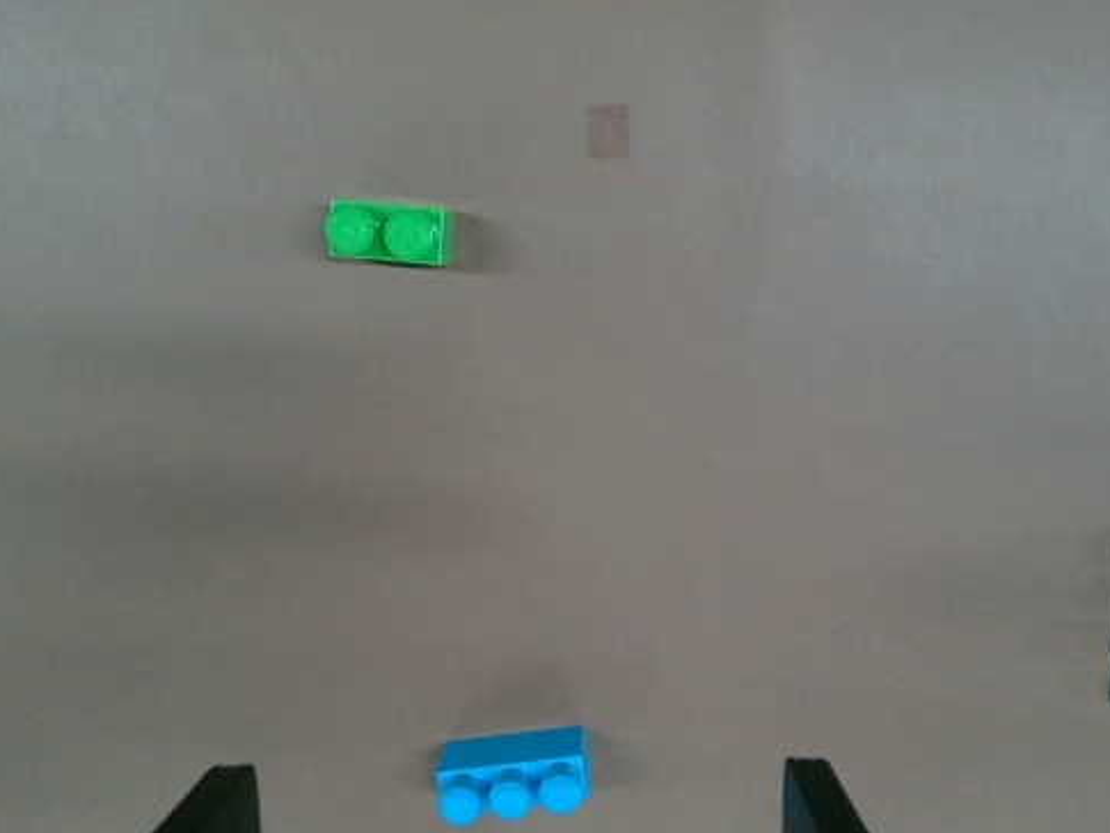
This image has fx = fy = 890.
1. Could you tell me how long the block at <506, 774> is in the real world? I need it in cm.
Somewhere around 9.4 cm.
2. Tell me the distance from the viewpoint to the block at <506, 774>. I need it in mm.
It's 558 mm away.
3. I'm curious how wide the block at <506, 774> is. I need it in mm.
My estimate is 51 mm.
